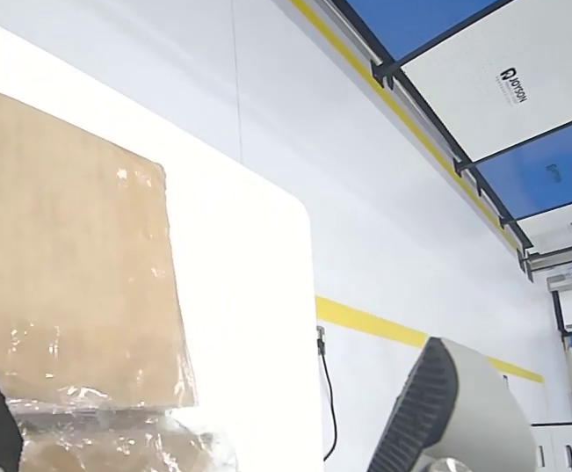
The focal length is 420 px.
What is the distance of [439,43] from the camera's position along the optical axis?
2.804 metres

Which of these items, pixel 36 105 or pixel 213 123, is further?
pixel 213 123

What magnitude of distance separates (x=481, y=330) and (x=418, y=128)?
4.924ft

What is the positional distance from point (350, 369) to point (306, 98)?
47.94 inches

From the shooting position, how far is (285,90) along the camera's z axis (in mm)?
1940

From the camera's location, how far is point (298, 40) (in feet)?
7.118

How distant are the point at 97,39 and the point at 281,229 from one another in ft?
3.247

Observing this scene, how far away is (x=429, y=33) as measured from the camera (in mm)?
2738

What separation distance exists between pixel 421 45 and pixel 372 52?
0.274m

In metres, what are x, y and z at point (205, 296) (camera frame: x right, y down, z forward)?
(-0.087, 0.068, 0.432)

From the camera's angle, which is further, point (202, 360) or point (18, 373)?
point (202, 360)

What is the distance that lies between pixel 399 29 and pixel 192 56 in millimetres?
1596

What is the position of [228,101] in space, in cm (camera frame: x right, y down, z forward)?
(-21.9, -45.8, 160.6)

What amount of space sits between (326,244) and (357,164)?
2.086 ft

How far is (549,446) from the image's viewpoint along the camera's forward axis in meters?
2.424

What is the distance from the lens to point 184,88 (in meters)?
1.446

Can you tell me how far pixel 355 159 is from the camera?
7.500ft

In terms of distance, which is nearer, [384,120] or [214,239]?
[214,239]

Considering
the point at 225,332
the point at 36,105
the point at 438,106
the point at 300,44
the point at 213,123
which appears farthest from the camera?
the point at 438,106

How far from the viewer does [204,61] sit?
156.9 centimetres

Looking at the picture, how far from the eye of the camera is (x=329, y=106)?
223.3 centimetres

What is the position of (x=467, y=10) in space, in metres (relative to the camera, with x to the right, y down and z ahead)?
(0.950, -1.179, 2.615)

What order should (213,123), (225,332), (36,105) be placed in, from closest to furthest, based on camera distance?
(36,105) → (225,332) → (213,123)
